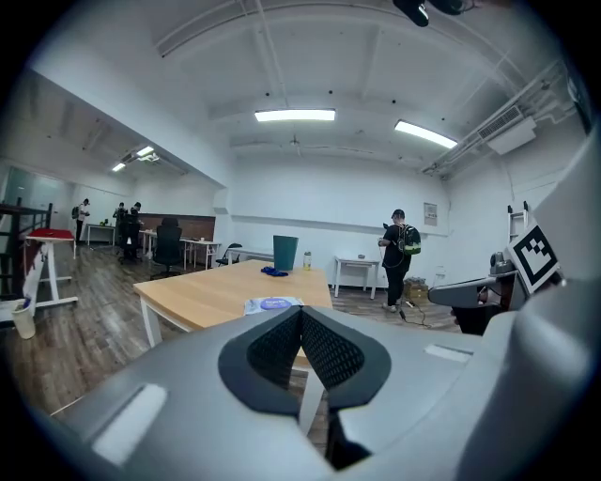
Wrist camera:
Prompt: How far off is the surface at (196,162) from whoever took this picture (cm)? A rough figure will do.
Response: Somewhere near 209 cm.

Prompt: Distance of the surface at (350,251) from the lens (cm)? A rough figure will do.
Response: Looks like 299 cm.

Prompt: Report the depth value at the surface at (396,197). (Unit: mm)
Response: Roughly 2854 mm.

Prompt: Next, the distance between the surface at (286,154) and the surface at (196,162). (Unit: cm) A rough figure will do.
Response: About 202 cm apart.

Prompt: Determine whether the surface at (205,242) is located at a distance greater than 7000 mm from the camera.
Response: no

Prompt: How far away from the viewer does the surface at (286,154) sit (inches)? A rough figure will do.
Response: It's about 125 in away.

